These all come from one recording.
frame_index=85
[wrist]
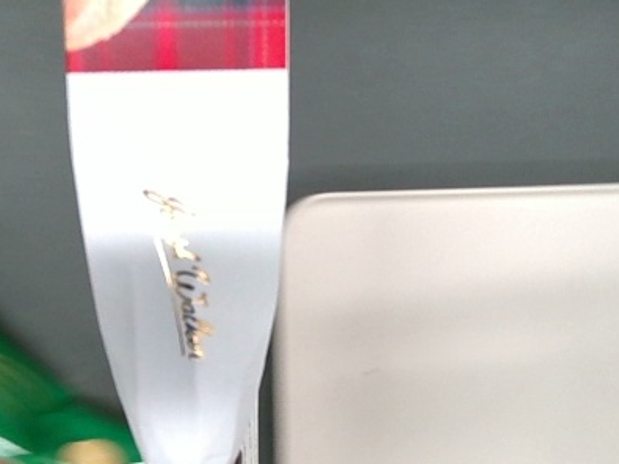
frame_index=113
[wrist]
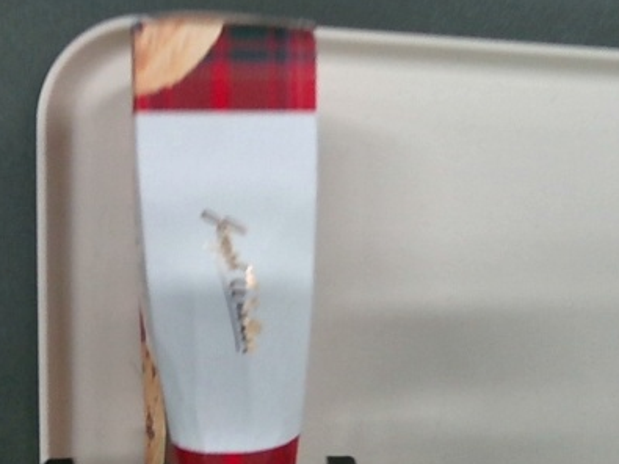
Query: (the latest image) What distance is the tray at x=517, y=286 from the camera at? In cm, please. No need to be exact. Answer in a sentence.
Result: Along the camera's viewing axis, the tray at x=517, y=286 is 24 centimetres out.
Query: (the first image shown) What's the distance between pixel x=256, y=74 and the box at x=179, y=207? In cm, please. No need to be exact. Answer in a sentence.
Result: Taking depth into account, pixel x=256, y=74 and the box at x=179, y=207 are 3 centimetres apart.
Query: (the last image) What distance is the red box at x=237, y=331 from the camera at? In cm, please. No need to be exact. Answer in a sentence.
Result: From the lens, the red box at x=237, y=331 is about 12 centimetres away.
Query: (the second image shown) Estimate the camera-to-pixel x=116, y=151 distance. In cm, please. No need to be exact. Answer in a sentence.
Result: Pixel x=116, y=151 is at a depth of 20 centimetres.
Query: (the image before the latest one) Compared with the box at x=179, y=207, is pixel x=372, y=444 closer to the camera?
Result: No
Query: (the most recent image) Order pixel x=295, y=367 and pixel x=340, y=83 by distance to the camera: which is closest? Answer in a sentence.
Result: Between pixel x=295, y=367 and pixel x=340, y=83, the one more in the foreground is pixel x=295, y=367.
